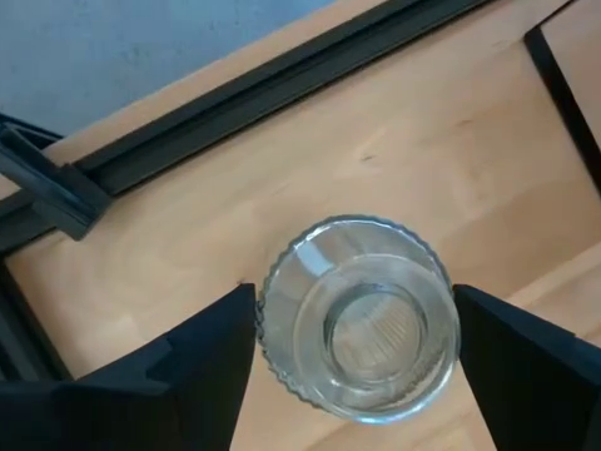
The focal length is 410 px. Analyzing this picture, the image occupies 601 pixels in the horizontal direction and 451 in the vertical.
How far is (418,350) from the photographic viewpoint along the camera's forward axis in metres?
0.088

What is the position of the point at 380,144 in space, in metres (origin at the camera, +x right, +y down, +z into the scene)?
(0.041, -0.042, 0.209)

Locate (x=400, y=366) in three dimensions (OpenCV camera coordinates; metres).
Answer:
(0.022, 0.031, 0.088)

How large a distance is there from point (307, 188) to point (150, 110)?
0.269 feet

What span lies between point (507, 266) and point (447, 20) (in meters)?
0.133

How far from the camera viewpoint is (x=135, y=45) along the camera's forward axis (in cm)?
98.2

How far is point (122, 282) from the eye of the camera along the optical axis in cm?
20.2

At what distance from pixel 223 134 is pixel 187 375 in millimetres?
149

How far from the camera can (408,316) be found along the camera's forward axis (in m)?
0.089

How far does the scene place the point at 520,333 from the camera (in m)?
0.074

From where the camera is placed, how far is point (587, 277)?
21.7cm

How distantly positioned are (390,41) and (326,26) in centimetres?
3.2

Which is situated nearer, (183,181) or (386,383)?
(386,383)

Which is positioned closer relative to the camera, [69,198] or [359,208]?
[69,198]

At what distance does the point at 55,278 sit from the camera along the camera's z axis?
20.0cm

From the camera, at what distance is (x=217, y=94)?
0.189 m

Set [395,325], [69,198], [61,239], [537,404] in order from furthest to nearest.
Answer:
[61,239]
[69,198]
[395,325]
[537,404]
